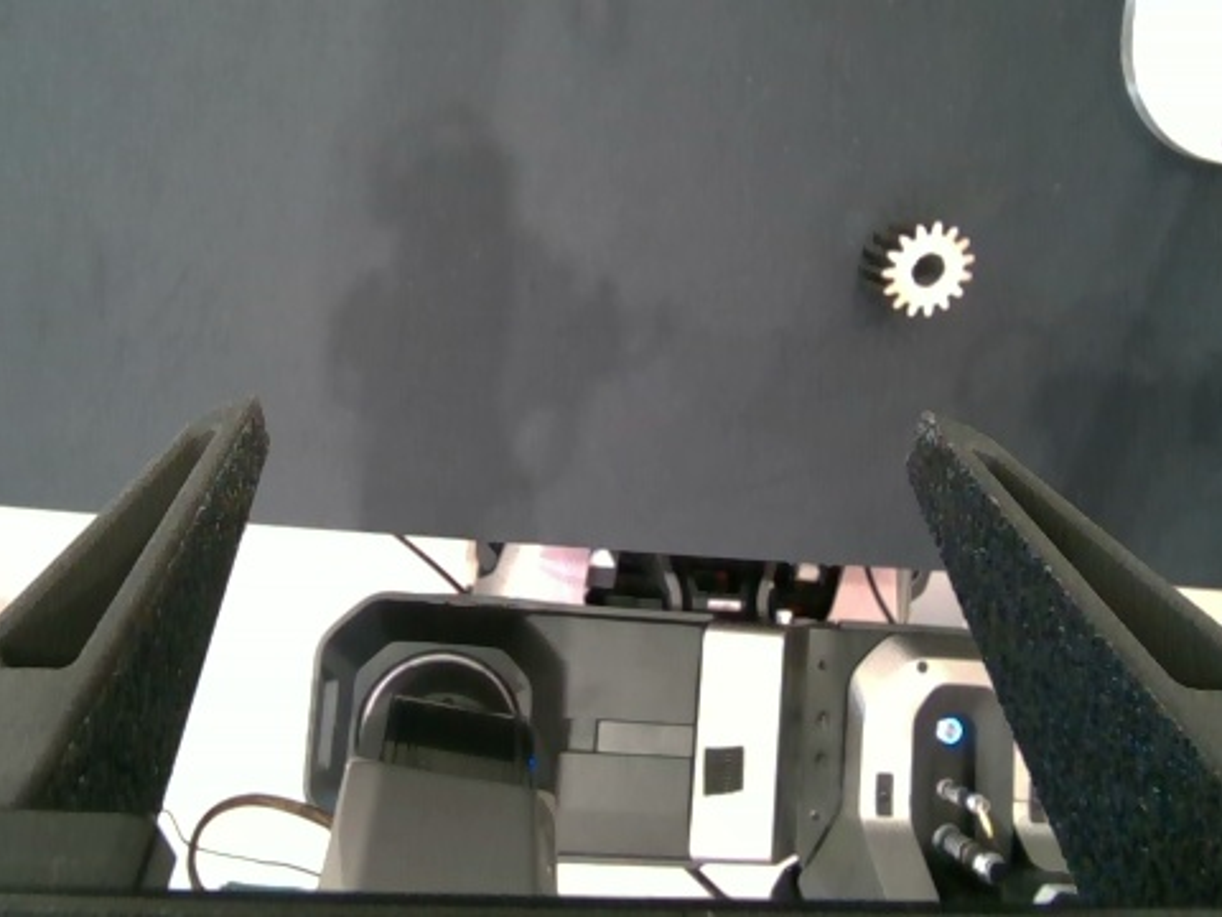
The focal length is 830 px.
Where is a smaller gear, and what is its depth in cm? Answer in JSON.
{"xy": [917, 258], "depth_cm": 36.8}
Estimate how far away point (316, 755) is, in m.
0.485
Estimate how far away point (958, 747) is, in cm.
53.8
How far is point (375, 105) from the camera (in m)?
0.355
